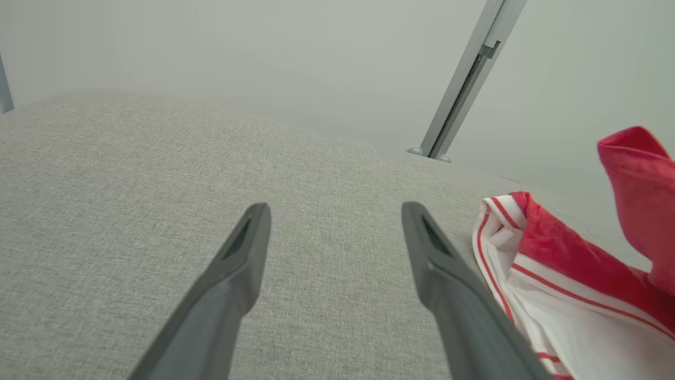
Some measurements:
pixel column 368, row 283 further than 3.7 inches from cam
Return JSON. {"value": true}
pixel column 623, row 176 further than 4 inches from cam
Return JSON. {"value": true}
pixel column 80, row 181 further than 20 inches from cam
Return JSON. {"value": false}
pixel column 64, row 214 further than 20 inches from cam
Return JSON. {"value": false}
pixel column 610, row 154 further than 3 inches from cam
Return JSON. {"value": true}
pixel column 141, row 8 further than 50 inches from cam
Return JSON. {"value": false}
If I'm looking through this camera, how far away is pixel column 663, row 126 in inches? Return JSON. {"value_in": 27.6}
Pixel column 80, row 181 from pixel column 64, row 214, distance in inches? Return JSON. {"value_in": 1.5}
